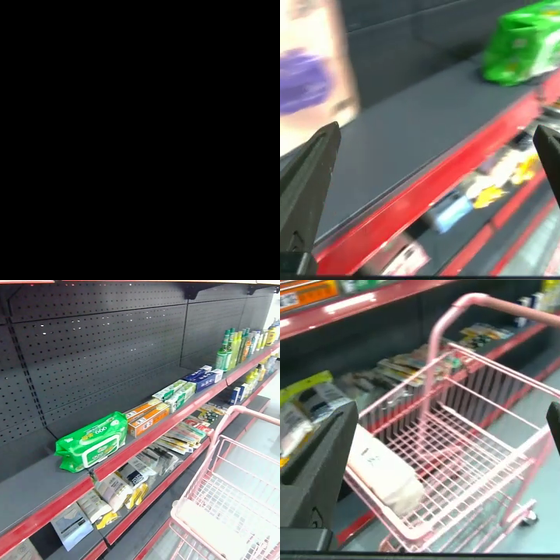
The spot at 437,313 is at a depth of 1225 mm.
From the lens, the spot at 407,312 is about 1105 mm away.
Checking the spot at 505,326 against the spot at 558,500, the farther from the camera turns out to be the spot at 505,326.
